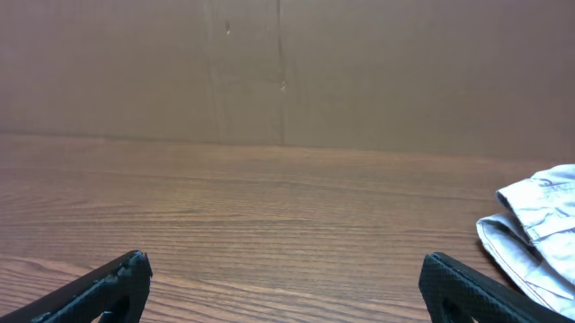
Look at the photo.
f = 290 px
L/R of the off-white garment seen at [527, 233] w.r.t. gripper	Right.
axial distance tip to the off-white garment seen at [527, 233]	172 millimeters.
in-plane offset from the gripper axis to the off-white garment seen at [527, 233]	Right: 252 millimeters / down: 123 millimeters.
